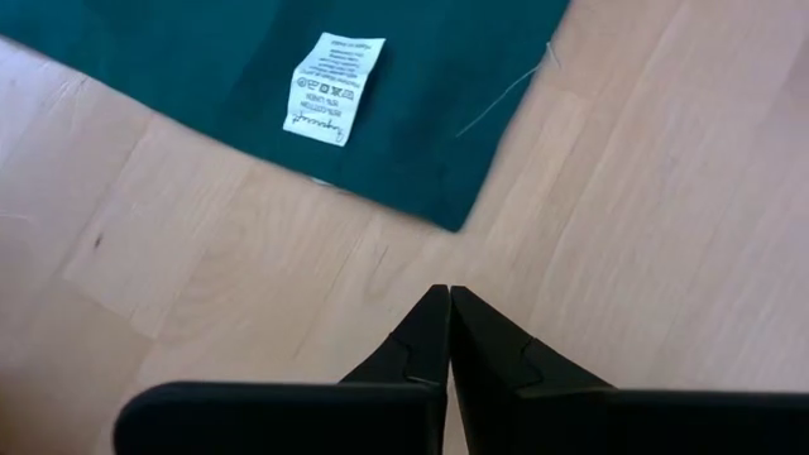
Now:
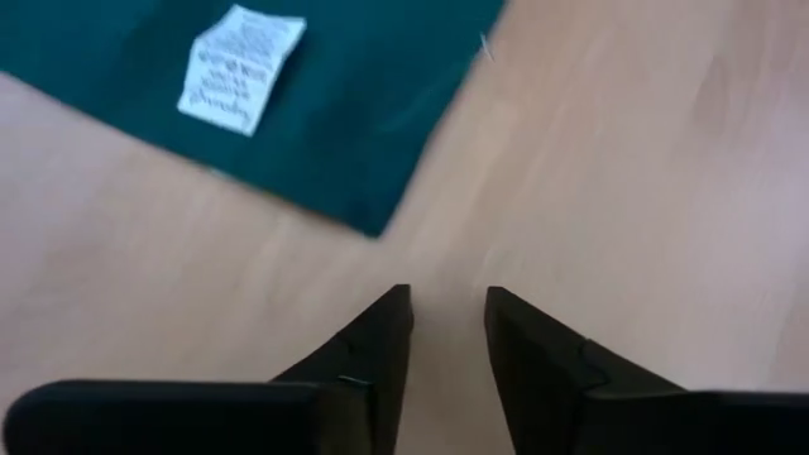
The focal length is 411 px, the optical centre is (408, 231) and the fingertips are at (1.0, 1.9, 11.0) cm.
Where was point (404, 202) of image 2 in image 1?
[481, 198]
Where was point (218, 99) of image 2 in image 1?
[315, 118]
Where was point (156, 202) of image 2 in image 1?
[272, 208]
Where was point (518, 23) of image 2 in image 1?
[583, 26]
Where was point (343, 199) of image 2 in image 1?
[423, 199]
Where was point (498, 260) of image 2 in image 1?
[567, 252]
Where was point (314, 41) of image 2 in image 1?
[394, 55]
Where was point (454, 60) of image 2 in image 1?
[521, 65]
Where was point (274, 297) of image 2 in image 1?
[369, 290]
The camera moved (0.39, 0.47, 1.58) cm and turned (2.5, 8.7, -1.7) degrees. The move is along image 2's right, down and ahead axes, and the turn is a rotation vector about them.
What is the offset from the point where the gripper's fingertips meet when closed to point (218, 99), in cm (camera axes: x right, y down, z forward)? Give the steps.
Same point in image 1: (315, 118)
Lens distortion: small
Without the rotation = (315, 118) rotated by (-2.5, -8.7, 1.7) degrees = (251, 129)
Disparity in x = 251 - 218 = 33 px
Pixels from centre = 251 - 408 = -157 px
Depth = (focal length * move right - pixels from centre * move ahead) / disparity = (411 * 0.39 - (-157) * 1.58) / 33 = (160.29 - (-248.06)) / 33 = 408.35 / 33 = 12.4 cm
Right of the camera = (x - centre x) * depth / focal length = (218 - 408) * 12.4 / 411 = -5.7 cm
Down from the camera = (y - centre y) * depth / focal length = (99 - 231) * 12.4 / 411 = -4.0 cm
Offset = (right, down, depth) - fingertips = (-5.7, -4.0, 12.4) - (1.0, 1.9, 11.0) = (-6.7, -5.9, 1.4) cm
Between the fingers? no
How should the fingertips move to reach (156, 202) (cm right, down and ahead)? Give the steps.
Same point in image 1: (272, 208)
Lens distortion: small
Without the rotation = (272, 208) rotated by (-2.5, -8.7, 1.7) degrees = (199, 220)
Disparity in x = 199 - 156 = 43 px
Pixels from centre = 199 - 408 = -209 px
Depth = (focal length * move right - pixels from centre * move ahead) / disparity = (411 * 0.39 - (-209) * 1.58) / 43 = (160.29 - (-330.22)) / 43 = 490.51 / 43 = 11.4 cm
Right of the camera = (x - centre x) * depth / focal length = (156 - 408) * 11.4 / 411 = -7.0 cm
Down from the camera = (y - centre y) * depth / focal length = (202 - 231) * 11.4 / 411 = -0.8 cm
Offset = (right, down, depth) - fingertips = (-7.0, -0.8, 11.4) - (1.0, 1.9, 11.0) = (-8.0, -2.7, 0.4) cm
Between the fingers? no
